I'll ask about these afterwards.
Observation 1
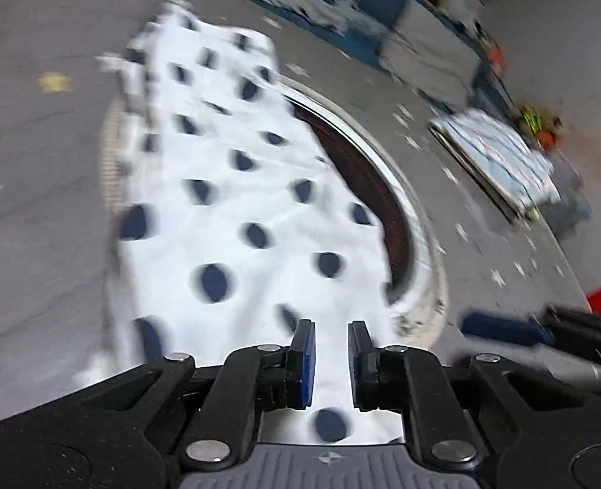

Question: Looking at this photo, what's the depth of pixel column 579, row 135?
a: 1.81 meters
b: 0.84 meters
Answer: a

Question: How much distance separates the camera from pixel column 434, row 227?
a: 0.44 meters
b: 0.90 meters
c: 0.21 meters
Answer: a

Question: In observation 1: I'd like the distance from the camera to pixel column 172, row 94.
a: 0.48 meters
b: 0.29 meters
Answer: b

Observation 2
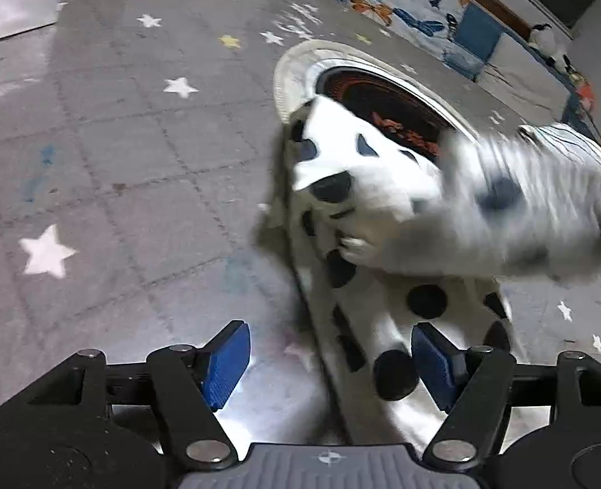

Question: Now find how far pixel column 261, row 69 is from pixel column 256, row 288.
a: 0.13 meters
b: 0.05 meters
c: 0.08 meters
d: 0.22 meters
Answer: d

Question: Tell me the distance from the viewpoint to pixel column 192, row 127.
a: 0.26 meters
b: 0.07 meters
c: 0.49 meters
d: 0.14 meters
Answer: a

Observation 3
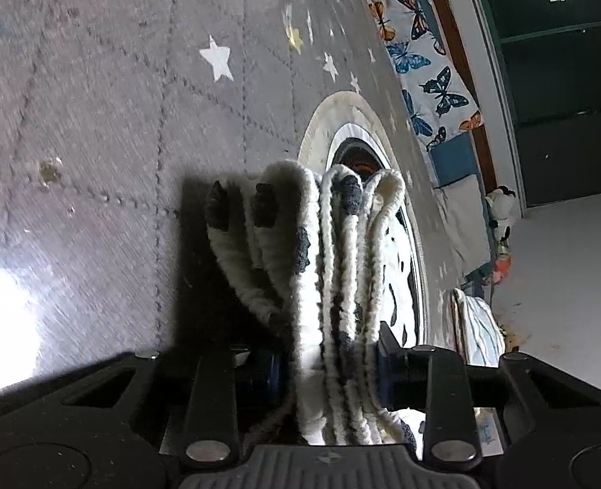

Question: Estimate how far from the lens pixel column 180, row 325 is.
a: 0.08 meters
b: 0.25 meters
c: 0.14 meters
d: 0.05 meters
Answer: c

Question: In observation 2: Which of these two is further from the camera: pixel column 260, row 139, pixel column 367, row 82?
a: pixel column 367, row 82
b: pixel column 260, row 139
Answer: a

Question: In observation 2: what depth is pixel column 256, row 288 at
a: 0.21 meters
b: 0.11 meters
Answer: a

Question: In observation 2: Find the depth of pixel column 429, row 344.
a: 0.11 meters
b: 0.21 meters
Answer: a

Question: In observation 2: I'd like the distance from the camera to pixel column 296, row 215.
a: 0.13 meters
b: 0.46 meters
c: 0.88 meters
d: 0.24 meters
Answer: d

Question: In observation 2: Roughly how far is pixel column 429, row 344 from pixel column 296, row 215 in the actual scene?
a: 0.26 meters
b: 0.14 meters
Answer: b

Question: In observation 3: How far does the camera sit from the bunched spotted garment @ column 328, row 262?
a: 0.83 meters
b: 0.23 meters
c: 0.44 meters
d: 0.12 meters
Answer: d

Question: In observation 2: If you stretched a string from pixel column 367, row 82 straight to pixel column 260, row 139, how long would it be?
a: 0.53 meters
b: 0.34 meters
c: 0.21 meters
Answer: c

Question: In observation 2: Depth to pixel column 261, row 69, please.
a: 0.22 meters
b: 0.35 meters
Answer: b

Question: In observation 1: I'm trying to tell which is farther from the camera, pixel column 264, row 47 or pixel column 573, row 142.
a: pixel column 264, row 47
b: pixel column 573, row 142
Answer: b

